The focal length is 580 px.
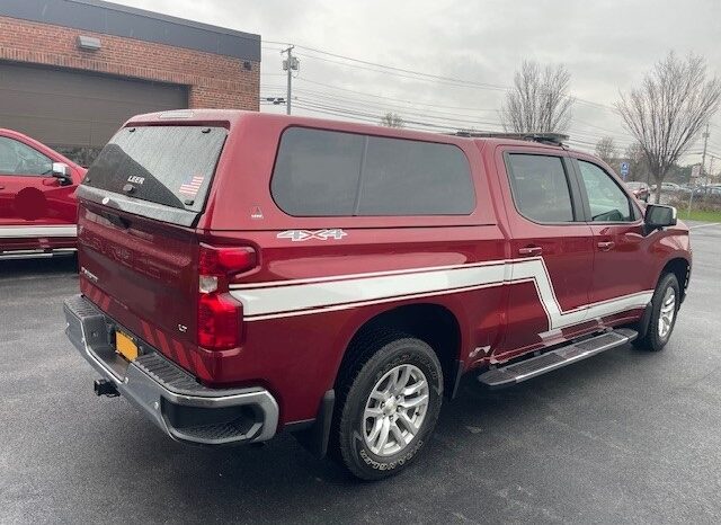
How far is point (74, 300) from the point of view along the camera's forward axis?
3.58 m

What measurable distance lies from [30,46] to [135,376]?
12621 millimetres

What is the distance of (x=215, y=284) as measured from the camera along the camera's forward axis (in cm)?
236

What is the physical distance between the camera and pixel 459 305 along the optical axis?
127 inches

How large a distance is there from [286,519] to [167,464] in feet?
2.73

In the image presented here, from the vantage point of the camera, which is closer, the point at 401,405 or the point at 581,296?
the point at 401,405

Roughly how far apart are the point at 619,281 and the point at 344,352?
111 inches

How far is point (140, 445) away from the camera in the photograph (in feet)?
11.0

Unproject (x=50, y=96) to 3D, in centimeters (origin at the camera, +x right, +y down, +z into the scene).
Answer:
(-704, -377, 1305)

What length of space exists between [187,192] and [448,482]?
203 centimetres

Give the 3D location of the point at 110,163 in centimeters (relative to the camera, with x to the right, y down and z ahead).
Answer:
(-144, -57, 331)

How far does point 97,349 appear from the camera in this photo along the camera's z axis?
10.5 feet

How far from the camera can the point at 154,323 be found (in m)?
2.73

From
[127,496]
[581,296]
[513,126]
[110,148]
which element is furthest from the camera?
[513,126]

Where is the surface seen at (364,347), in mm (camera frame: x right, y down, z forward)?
(20, 436, 2945)

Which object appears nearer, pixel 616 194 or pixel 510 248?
pixel 510 248

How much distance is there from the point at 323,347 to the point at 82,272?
181 centimetres

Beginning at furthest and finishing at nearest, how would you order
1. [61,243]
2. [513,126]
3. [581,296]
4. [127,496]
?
1. [513,126]
2. [61,243]
3. [581,296]
4. [127,496]

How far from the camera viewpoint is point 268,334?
2473 millimetres

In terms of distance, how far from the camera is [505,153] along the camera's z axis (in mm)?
3668

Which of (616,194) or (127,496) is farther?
(616,194)

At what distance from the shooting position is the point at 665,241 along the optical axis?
5.07 m

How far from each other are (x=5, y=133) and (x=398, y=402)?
632cm
